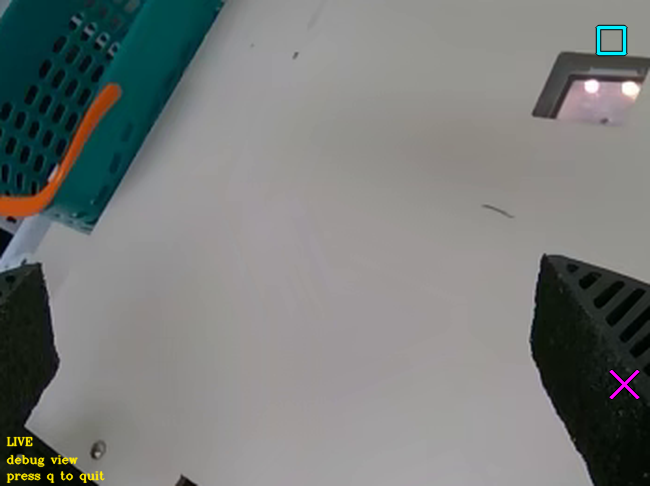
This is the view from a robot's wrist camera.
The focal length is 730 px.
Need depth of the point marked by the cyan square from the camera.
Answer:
47.4 centimetres
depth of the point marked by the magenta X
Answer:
8.5 centimetres
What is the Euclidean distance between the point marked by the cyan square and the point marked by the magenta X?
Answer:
44.2 centimetres
